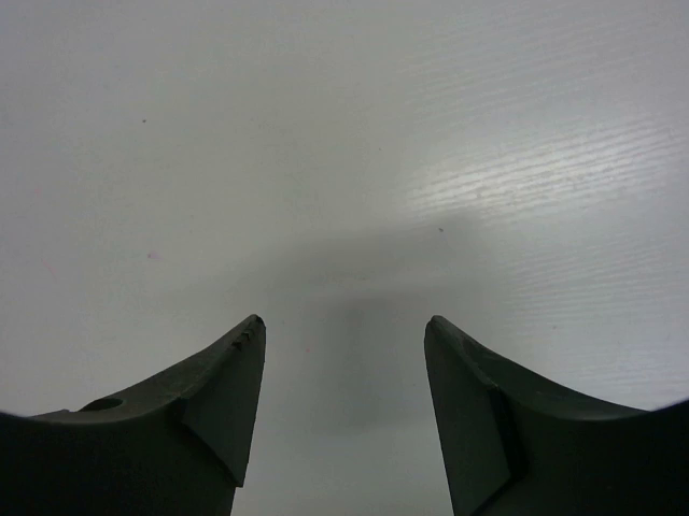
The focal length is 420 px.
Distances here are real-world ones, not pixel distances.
- straight-line distance the spot at pixel (106, 367) to the spot at pixel (533, 433): 33.2 cm.
- depth of the spot at pixel (465, 359): 10.1 cm.
- the spot at pixel (309, 345) depth (from camera): 27.5 cm.
- the spot at pixel (606, 301) → the spot at pixel (309, 345) length: 17.7 cm.
- farther object (the spot at pixel (106, 367) | the spot at pixel (606, 301)): The spot at pixel (106, 367).
- line length the spot at pixel (24, 196) to the spot at pixel (484, 58): 33.9 cm.
- farther item, the spot at pixel (533, 433) vs the spot at pixel (484, 58): The spot at pixel (484, 58).
- the spot at pixel (24, 196) depth: 31.8 cm.
